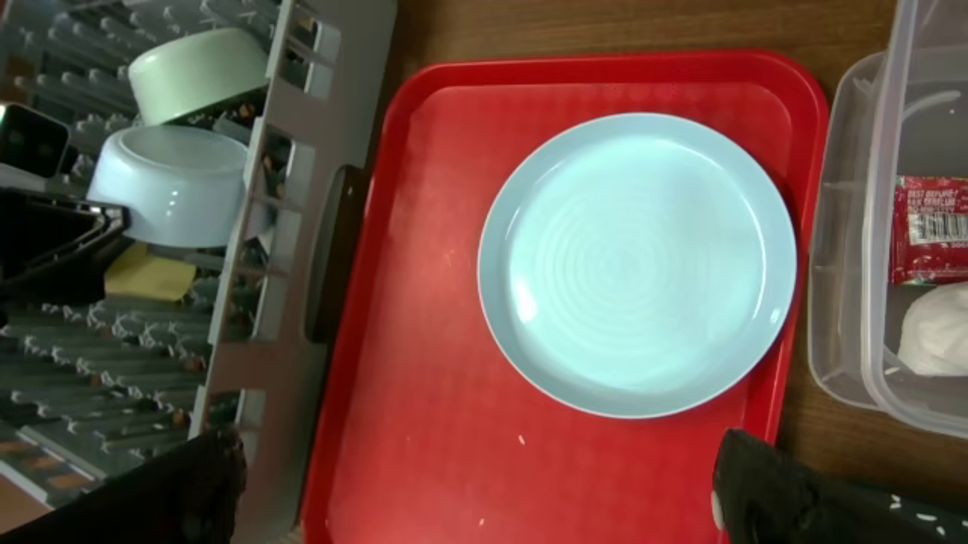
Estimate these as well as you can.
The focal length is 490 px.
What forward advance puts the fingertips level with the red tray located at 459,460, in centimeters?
That'd be 18.4 cm.

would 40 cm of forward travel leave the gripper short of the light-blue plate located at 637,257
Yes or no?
no

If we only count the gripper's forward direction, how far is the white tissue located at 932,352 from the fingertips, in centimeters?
I'd say 11.2 cm.

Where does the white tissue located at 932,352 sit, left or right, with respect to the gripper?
The answer is right.

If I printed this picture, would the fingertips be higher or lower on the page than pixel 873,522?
In the picture, the fingertips appear higher than pixel 873,522.

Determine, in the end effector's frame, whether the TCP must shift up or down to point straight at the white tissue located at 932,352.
To aim directly at the white tissue located at 932,352, the end effector must shift, in its own frame, down.

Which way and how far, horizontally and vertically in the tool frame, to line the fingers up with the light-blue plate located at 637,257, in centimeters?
You'd move 9.7 cm to the right and 4.9 cm down.

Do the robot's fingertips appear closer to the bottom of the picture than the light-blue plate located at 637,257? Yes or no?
Yes.

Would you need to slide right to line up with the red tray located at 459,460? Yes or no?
no

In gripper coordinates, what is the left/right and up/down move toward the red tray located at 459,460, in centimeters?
In the gripper's frame, pointing the fingers straight at the red tray located at 459,460 calls for a shift of 1.6 cm to the left and 19.1 cm down.

